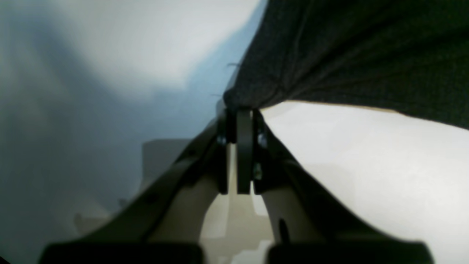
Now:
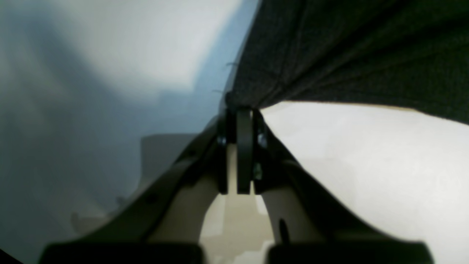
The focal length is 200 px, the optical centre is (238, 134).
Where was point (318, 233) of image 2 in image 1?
on the gripper
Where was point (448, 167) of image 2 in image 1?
[436, 190]
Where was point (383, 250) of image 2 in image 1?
on the gripper
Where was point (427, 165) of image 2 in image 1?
[416, 188]
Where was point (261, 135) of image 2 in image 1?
on the gripper
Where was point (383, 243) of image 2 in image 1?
on the gripper
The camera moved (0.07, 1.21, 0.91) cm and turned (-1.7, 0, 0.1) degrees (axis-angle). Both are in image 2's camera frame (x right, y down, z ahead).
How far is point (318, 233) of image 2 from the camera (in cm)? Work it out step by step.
In image 1: it moves with the camera, so can't triangulate
Estimated depth ≈ 5.2 cm
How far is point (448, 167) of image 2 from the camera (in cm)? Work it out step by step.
In image 1: (436, 190)
Lens distortion: too large to triangulate
Estimated depth ≈ 11.7 cm
